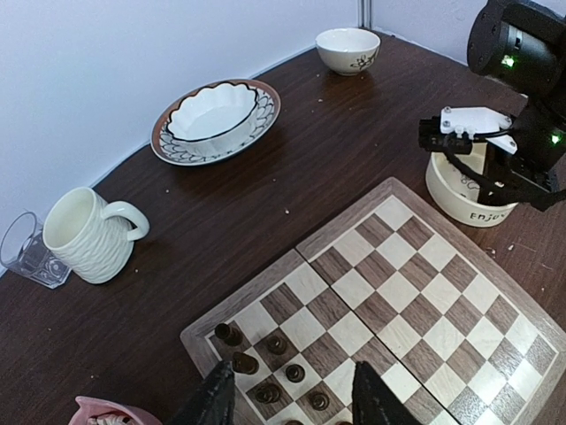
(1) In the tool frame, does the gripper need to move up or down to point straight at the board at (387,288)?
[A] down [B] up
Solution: [A] down
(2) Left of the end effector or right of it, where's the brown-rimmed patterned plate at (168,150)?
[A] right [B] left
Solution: [B] left
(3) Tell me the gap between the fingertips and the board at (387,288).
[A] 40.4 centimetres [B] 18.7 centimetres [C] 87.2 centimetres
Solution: [B] 18.7 centimetres
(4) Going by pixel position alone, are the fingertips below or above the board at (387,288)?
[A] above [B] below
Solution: [B] below
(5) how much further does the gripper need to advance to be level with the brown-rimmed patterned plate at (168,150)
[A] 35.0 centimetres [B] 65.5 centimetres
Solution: [A] 35.0 centimetres
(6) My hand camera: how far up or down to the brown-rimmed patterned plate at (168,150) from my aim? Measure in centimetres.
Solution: 1.4 centimetres up
